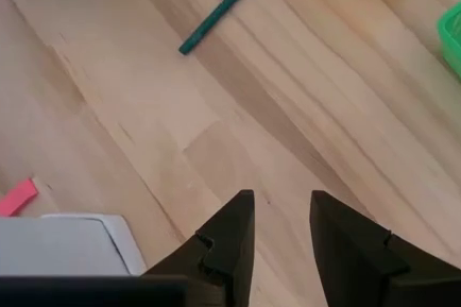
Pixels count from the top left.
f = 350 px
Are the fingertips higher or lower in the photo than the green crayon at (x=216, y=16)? The fingertips are lower in the photo.
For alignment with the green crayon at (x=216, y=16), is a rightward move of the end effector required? No.
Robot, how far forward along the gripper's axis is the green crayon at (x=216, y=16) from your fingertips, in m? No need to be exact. Looks like 0.23 m.
